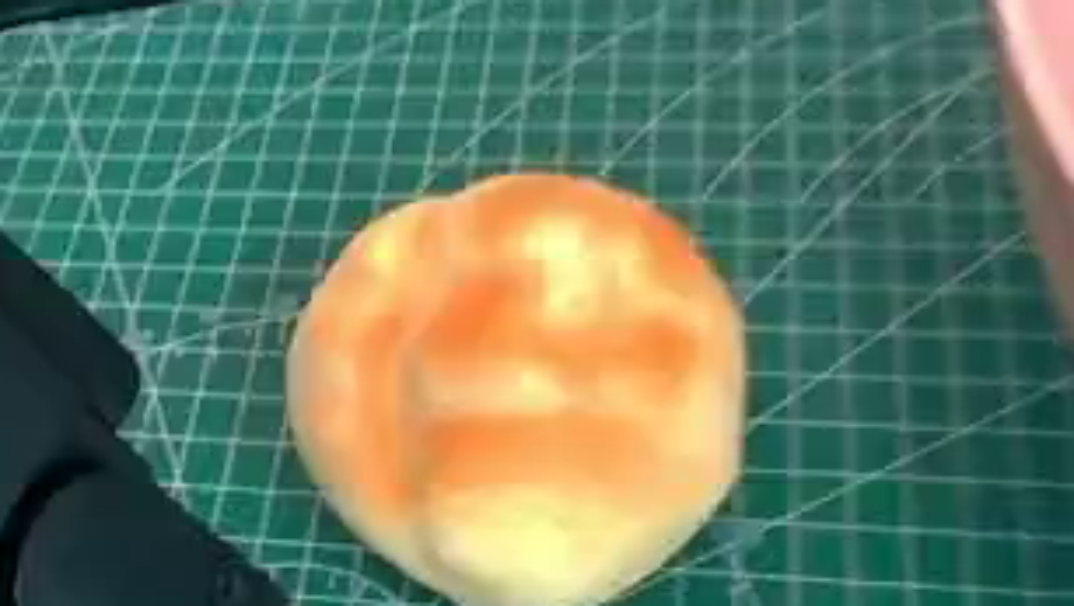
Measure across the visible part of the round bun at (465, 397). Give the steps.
Actual size: about 7.5 cm
Opposite edges: (288, 397), (743, 397)
Apparent size = 743 - 288 = 455 px
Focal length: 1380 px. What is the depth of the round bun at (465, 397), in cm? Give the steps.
Distance = focal length * actual size / apparent size = 1380 * 7.5 / 455 = 22.7 cm
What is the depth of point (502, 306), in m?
0.217
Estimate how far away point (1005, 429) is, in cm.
24.7
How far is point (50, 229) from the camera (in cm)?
30.9
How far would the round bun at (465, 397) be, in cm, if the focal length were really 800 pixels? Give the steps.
Distance = focal length * actual size / apparent size = 800 * 7.5 / 455 = 13.2 cm
